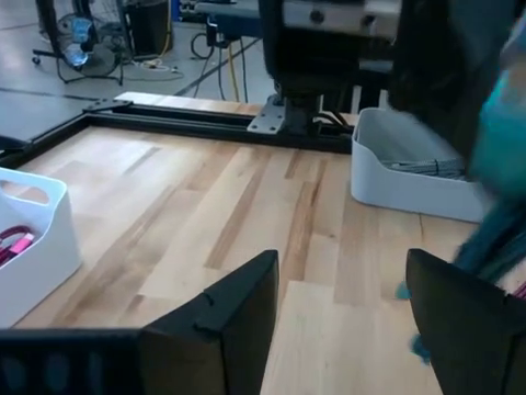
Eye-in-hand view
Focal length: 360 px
Figure out the three-component gripper-frame offset to the white bin at pixel (11, 291). A rough figure will do. 24 cm left; 10 cm down; 13 cm forward
